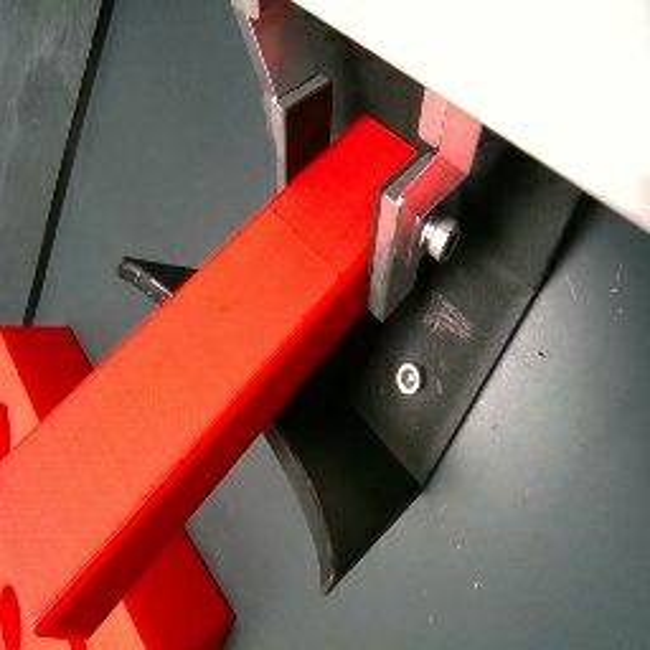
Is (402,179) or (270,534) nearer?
(402,179)

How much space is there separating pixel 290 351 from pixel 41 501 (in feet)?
0.237

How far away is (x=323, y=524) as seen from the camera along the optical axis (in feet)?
0.374

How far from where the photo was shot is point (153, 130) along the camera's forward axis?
267mm

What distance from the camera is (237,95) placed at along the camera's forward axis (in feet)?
0.739

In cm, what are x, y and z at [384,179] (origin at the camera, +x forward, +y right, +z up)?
(15.2, 2.6, 4.3)

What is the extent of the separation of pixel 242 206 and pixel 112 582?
0.157 m

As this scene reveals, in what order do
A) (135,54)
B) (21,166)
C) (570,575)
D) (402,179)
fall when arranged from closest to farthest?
(402,179), (570,575), (135,54), (21,166)

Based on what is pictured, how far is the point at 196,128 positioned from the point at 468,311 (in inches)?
7.22

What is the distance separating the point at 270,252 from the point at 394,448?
0.261 feet

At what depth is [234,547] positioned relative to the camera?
224 mm

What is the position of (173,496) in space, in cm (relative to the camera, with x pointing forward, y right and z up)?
(10.3, -3.8, -3.3)

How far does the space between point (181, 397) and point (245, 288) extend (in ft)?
0.117

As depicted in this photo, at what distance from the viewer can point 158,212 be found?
0.865ft

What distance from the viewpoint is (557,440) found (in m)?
0.140

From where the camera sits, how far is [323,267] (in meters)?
0.136

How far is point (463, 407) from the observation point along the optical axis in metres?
0.150

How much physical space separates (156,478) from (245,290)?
0.051m

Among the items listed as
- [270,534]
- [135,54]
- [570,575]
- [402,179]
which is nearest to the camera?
[402,179]

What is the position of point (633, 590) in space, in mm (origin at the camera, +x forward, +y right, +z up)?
(128, 102, -64)

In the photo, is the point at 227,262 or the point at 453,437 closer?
the point at 227,262

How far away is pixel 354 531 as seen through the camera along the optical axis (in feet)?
0.387

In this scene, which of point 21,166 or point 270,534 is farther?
point 21,166
